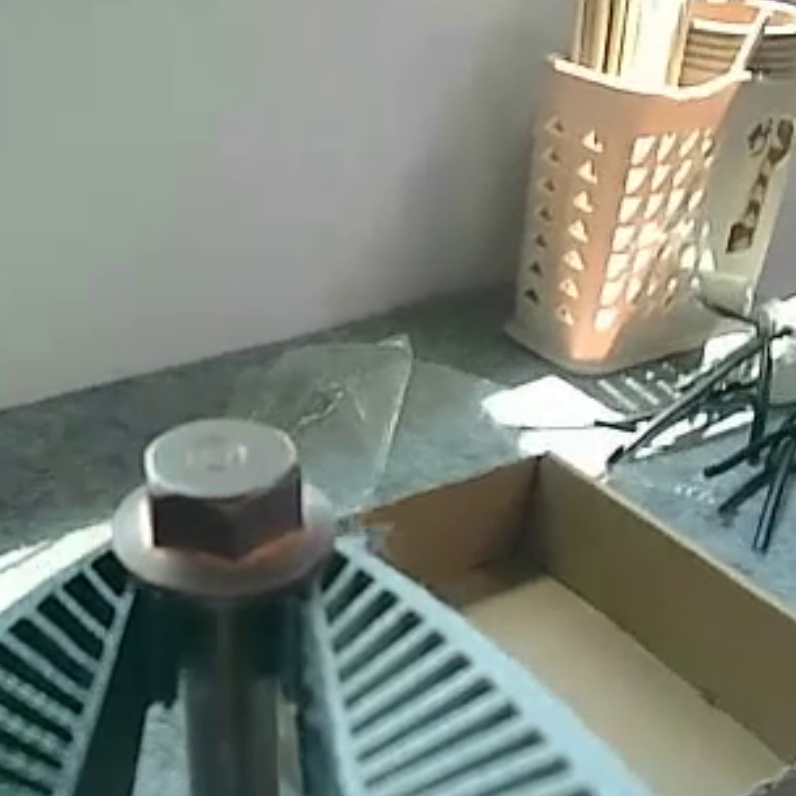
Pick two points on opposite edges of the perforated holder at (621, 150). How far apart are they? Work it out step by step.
True size ~ 9.3 cm
Opposite edges: (528, 203), (704, 227)
Apparent size = sqrt((704 - 528)**2 + (227 - 203)**2) = 178 px
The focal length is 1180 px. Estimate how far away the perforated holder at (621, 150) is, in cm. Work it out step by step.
Distance from the camera = focal length * true size / apparent size = 1180 * 9.3 / 178 = 61.7 cm
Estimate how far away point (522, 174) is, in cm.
70.4
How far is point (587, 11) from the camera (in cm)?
62.3
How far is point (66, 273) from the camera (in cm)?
55.3
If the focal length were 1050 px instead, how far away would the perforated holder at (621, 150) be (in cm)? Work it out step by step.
Distance from the camera = focal length * true size / apparent size = 1050 * 9.3 / 178 = 54.9 cm
